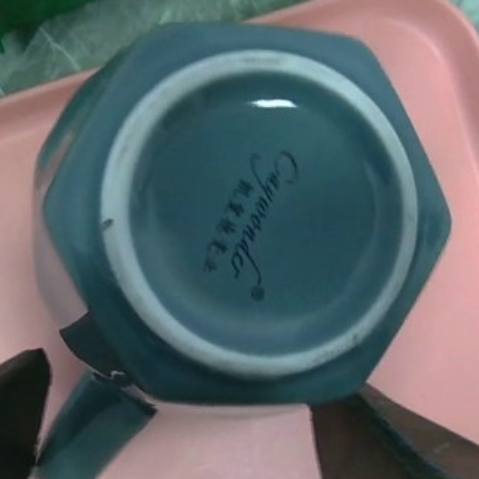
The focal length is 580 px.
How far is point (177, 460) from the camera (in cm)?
19.8
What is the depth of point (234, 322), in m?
0.083
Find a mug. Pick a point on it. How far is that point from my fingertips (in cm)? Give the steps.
Where the fingertips would meet: pixel (177, 369), depth: about 14.9 cm
Mug: pixel (243, 217), depth: about 8.4 cm
Ahead = object depth - fingertip depth = 8.4 - 14.9 = -6.5 cm
Right of the fingertips: about 1.2 cm
Down from the fingertips: about -2.9 cm
Total distance = sqrt(ahead^2 + right^2 + down^2) = sqrt((-6.5)^2 + 1.2^2 + (-2.9)^2) = 7.2 cm
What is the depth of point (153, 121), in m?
0.079
